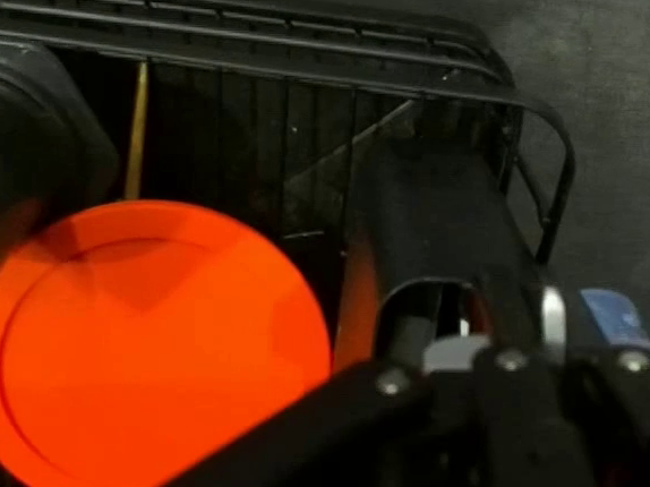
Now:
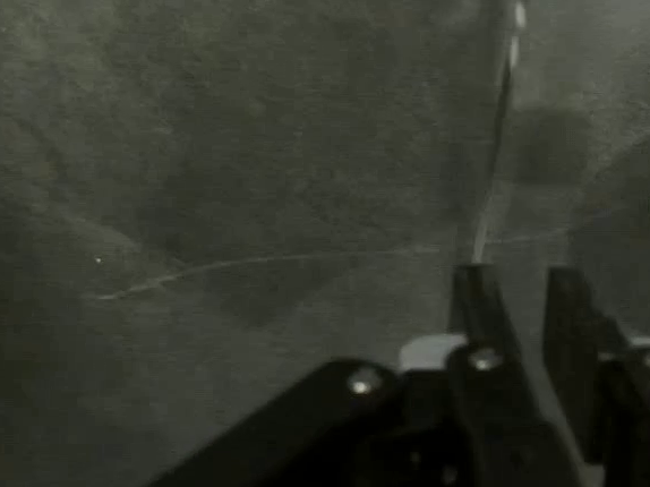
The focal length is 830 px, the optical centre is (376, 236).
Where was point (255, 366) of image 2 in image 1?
out of view
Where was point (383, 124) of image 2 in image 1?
out of view
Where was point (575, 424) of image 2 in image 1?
on the gripper
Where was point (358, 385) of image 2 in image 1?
on the gripper
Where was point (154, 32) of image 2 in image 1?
out of view
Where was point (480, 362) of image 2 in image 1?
on the gripper
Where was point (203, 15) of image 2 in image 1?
out of view
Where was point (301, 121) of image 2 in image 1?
out of view
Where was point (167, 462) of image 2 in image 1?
out of view
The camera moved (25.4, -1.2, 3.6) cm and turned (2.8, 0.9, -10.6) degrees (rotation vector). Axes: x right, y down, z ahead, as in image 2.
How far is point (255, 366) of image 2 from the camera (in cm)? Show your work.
Match in image 1: out of view, so can't triangulate
Depth: about 36.0 cm
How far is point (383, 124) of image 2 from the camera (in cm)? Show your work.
Match in image 1: out of view, so can't triangulate
Depth: about 29.5 cm
